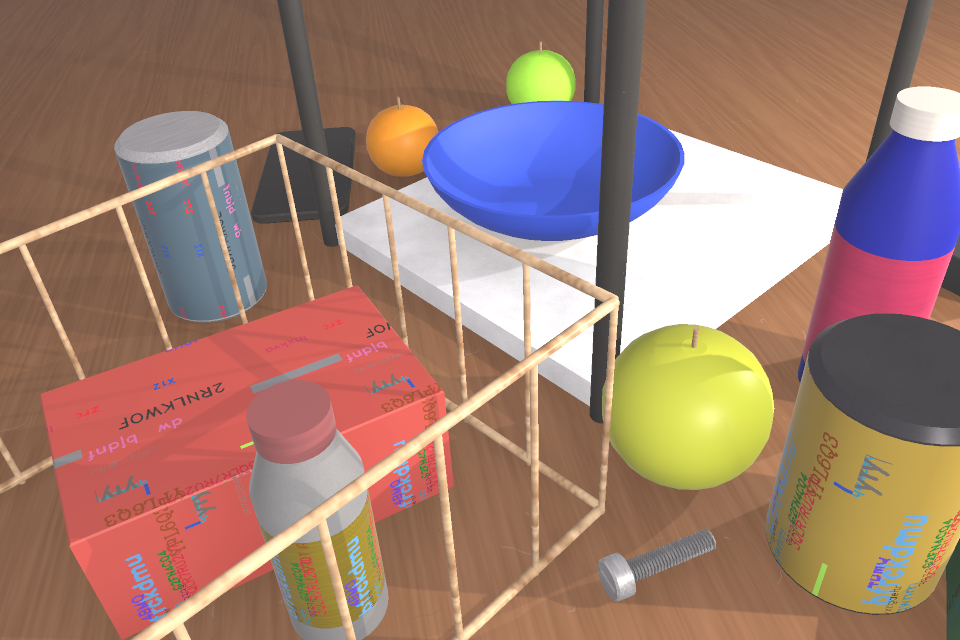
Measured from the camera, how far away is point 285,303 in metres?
0.550

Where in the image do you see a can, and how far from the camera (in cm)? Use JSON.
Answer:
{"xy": [189, 215], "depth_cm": 48.5}

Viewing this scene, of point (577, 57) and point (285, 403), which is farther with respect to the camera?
point (577, 57)

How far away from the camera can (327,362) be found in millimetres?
395

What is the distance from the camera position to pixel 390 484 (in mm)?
390

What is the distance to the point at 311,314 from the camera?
427 mm

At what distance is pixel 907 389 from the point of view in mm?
298

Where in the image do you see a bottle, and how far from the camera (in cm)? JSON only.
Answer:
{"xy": [296, 486], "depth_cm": 29.3}

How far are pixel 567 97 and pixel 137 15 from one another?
0.677 m

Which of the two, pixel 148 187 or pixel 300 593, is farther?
pixel 148 187

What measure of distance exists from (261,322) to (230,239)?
10.8 centimetres

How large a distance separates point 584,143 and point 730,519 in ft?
1.128

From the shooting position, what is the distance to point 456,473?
1.386ft

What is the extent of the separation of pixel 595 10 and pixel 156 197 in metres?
0.406

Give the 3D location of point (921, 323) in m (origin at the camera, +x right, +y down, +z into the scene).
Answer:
(0.177, 0.001, 0.328)

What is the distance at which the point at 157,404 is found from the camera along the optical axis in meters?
0.377

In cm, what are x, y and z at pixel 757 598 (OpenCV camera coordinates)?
(12.1, 12.2, 35.7)

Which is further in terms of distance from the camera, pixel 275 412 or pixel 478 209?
pixel 478 209

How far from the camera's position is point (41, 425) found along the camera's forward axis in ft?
1.530
